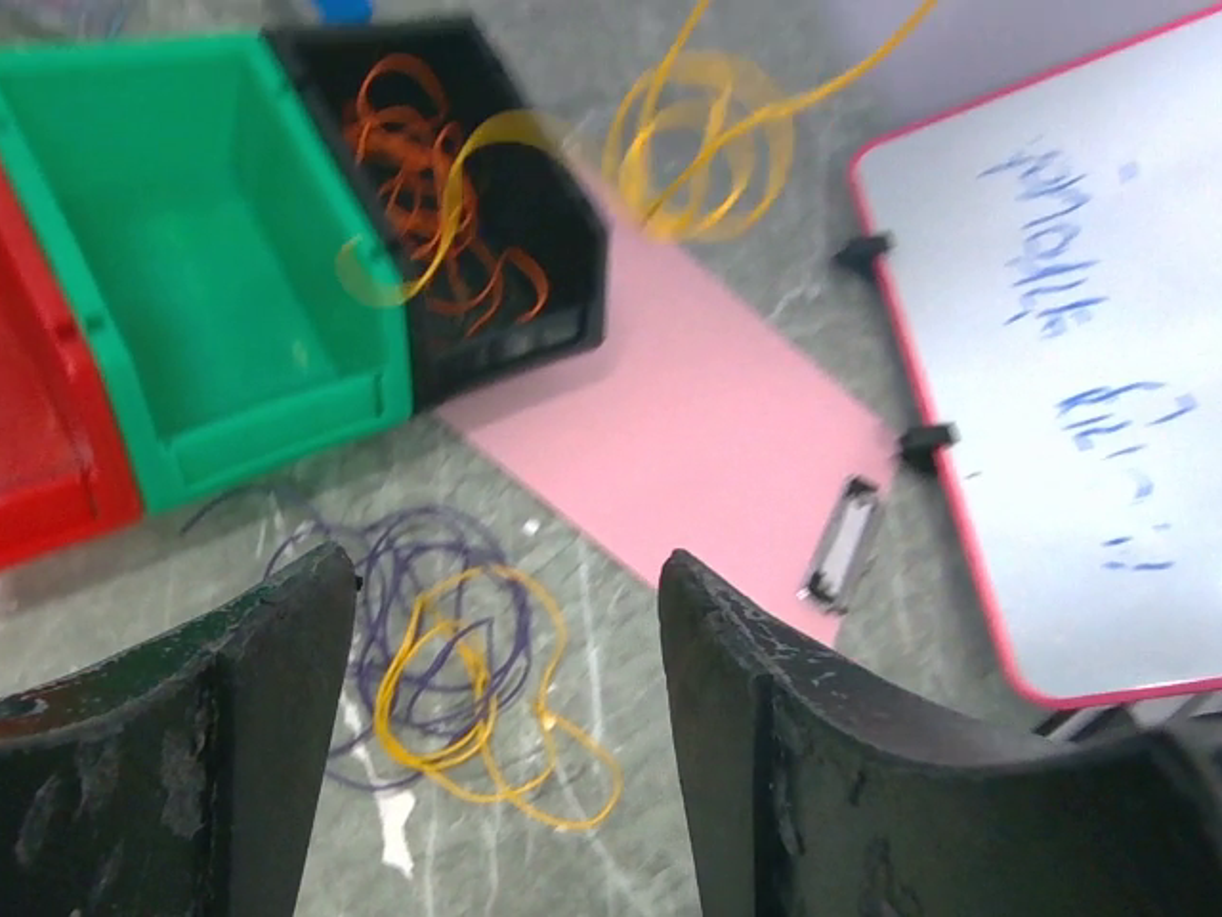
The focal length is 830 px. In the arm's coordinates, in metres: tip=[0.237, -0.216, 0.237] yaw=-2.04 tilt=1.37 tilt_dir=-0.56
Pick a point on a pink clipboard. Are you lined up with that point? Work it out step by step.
Pink clipboard: pixel (684, 438)
Where the gripper would land if it went straight down: (289, 733)
Gap right in the picture ≈ 0.199 m
Gap up in the picture ≈ 0.180 m
Picture right, in the arm's axes = (cos(yaw), sin(yaw)) = (cos(-2.04), sin(-2.04)) = (-0.452, -0.892)
Picture up, in the arm's axes = (-sin(yaw), cos(yaw)) = (0.892, -0.452)
Move = gap right · picture right + gap up · picture up = 0.199 · (-0.452, -0.892) + 0.180 · (0.892, -0.452) = (0.071, -0.259) m
Target = tip + move = (0.237, -0.216) + (0.071, -0.259) = (0.308, -0.475) m
Length of the move = √(0.071² + (-0.259)²) = 0.269 m
Lined up (within 0.02 m)? 0.269 ≥ 0.02, so no
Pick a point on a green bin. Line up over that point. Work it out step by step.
Green bin: pixel (178, 180)
Where the gripper would land if it went straight down: (289, 733)
Gap right in the picture ≈ -0.093 m
Gap up in the picture ≈ 0.251 m
Picture right, in the arm's axes = (cos(yaw), sin(yaw)) = (cos(-2.04), sin(-2.04)) = (-0.452, -0.892)
Picture up, in the arm's axes = (-sin(yaw), cos(yaw)) = (0.892, -0.452)
Move = gap right · picture right + gap up · picture up = -0.093 · (-0.452, -0.892) + 0.251 · (0.892, -0.452) = (0.266, -0.030) m
Target = tip + move = (0.237, -0.216) + (0.266, -0.030) = (0.503, -0.246) m
Length of the move = √(0.266² + (-0.030)²) = 0.268 m
Lined up before the move (within 0.02 m)? 0.268 ≥ 0.02, so no
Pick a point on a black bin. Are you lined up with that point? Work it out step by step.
Black bin: pixel (537, 211)
Where the gripper would land if it went straight down: (289, 733)
Gap right in the picture ≈ 0.080 m
Gap up in the picture ≈ 0.263 m
Picture right, in the arm's axes = (cos(yaw), sin(yaw)) = (cos(-2.04), sin(-2.04)) = (-0.452, -0.892)
Picture up, in the arm's axes = (-sin(yaw), cos(yaw)) = (0.892, -0.452)
Move = gap right · picture right + gap up · picture up = 0.080 · (-0.452, -0.892) + 0.263 · (0.892, -0.452) = (0.198, -0.190) m
Target = tip + move = (0.237, -0.216) + (0.198, -0.190) = (0.435, -0.406) m
Length of the move = √(0.198² + (-0.190)²) = 0.274 m
Lined up (within 0.02 m)? 0.274 ≥ 0.02, so no
